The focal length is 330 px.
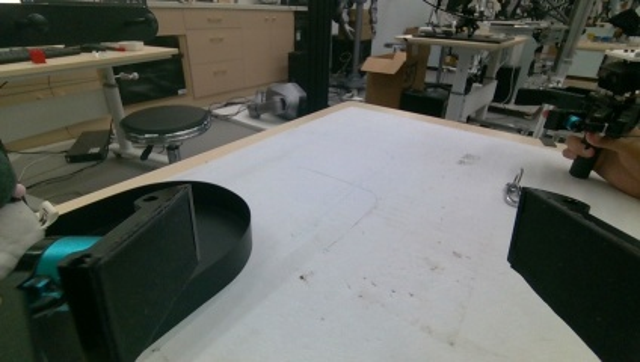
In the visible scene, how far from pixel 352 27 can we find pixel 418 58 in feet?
4.572

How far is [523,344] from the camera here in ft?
0.737

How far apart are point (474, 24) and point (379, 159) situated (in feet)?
6.251

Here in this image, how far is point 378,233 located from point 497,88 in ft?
10.144

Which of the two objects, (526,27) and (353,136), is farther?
(526,27)

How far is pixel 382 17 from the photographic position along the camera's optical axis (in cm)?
374.7

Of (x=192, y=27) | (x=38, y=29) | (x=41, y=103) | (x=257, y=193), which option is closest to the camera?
(x=38, y=29)

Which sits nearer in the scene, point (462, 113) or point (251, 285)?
point (251, 285)

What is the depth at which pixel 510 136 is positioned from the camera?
0.620m

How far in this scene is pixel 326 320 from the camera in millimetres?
237

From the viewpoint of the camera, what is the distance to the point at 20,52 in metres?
1.156

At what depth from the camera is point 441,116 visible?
2130 millimetres

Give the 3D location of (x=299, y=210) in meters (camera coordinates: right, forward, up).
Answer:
(-0.023, 0.364, -0.033)

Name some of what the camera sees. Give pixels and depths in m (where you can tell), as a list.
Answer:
- tray (227, 227): 0.330 m
- carabiner (515, 187)

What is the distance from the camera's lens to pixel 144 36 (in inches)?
10.38

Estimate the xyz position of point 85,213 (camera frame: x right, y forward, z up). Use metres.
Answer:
(-0.218, 0.301, -0.031)

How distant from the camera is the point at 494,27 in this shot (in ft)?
6.368

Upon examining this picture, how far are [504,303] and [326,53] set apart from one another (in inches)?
55.09
